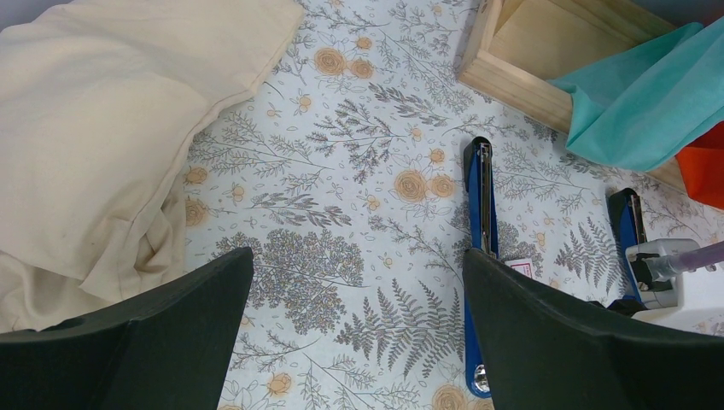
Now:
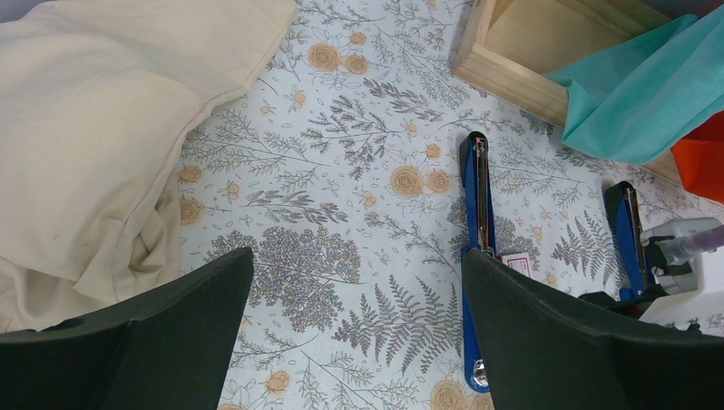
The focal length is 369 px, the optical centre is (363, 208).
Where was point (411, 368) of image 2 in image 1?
[412, 372]
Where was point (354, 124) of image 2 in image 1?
[359, 128]
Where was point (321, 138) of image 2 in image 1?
[326, 142]
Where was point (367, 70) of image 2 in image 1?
[372, 75]
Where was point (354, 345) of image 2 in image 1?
[356, 348]
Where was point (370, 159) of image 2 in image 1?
[374, 163]
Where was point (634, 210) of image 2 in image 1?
[638, 217]
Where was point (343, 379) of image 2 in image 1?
[345, 382]
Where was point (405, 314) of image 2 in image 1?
[407, 318]
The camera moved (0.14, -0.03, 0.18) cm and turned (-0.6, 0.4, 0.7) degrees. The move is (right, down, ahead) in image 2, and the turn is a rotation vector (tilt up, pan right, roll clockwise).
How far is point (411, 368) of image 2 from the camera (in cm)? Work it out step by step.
Same point in image 1: (412, 372)
Lens distortion: small
Without the rotation = (412, 372) rotated by (0.6, -0.4, -0.7) degrees = (411, 367)
Parallax in y = 367 − 368 = -1 px, too small to triangulate
Estimated depth ≈ 37.4 cm
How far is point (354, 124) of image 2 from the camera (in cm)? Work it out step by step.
Same point in image 1: (359, 128)
Lens distortion: small
Without the rotation = (359, 128) rotated by (0.6, -0.4, -0.7) degrees = (355, 124)
Parallax in x = 355 − 354 = 1 px, too small to triangulate
Estimated depth ≈ 43.1 cm
